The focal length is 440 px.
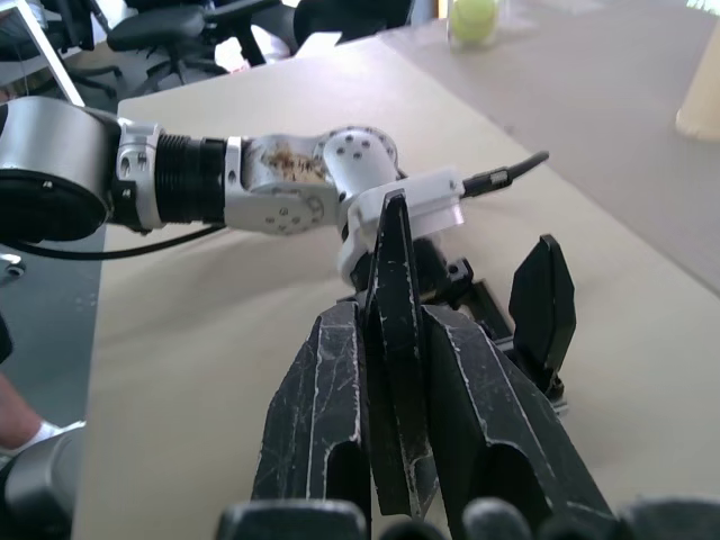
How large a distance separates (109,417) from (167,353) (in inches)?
1.85

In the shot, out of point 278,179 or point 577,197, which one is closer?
point 278,179

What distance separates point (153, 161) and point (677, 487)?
12.16 inches

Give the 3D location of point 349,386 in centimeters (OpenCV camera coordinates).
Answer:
(-0.2, 1.7, 6.4)

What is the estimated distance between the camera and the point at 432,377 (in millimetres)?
80

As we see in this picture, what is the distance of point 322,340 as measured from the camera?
0.076 m

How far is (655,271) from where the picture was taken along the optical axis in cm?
27.4

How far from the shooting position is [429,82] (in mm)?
497

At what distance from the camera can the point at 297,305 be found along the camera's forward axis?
0.295 meters

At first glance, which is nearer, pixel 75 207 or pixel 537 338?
pixel 537 338

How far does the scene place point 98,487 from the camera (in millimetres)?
221

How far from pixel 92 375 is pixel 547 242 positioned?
0.271 m

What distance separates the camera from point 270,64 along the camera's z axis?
0.589 metres

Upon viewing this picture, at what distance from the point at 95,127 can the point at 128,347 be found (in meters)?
0.137

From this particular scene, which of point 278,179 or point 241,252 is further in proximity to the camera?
point 241,252

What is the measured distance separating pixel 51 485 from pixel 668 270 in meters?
0.474

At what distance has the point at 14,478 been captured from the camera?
0.352 meters

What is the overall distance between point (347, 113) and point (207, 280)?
0.821ft

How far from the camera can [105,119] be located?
0.858 feet

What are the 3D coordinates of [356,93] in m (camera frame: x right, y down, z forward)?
(-0.007, -0.201, 0.498)

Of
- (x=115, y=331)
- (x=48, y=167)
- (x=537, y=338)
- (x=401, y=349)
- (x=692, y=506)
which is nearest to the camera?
(x=692, y=506)

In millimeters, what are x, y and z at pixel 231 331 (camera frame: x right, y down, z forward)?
(-85, 39, 284)

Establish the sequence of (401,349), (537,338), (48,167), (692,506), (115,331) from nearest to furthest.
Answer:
(692,506)
(401,349)
(537,338)
(48,167)
(115,331)
